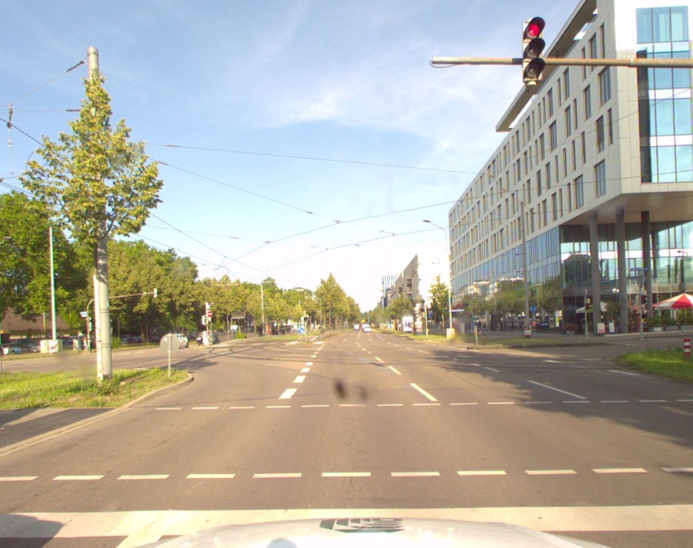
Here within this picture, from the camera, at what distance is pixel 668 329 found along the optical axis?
40.5m

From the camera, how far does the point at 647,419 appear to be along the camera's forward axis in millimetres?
7493

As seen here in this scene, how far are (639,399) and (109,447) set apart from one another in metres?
9.28

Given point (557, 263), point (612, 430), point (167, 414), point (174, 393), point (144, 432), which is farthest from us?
point (557, 263)

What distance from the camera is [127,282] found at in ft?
187

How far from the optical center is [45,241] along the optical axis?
52130 mm

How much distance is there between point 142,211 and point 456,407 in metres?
8.15

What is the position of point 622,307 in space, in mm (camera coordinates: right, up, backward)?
(22968, -2791, -41597)

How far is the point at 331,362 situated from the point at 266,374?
452 centimetres

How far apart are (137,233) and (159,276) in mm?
59936

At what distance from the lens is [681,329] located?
41154 mm

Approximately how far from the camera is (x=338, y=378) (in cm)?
1413

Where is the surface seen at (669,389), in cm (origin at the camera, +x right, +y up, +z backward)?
(688, -243, -1045)

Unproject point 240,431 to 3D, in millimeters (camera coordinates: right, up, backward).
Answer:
(-1544, -2274, -7228)

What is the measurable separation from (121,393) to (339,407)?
5.42 m

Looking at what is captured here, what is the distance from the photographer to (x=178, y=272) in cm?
7857

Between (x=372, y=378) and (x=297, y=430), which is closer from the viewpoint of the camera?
(x=297, y=430)

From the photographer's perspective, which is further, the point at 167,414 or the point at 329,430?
the point at 167,414

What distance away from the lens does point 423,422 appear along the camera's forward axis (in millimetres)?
7491

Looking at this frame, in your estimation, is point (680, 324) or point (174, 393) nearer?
point (174, 393)

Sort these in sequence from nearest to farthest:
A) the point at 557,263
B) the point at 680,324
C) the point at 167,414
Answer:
the point at 167,414, the point at 680,324, the point at 557,263

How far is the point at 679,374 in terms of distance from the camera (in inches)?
484

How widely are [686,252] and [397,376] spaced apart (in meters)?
47.9
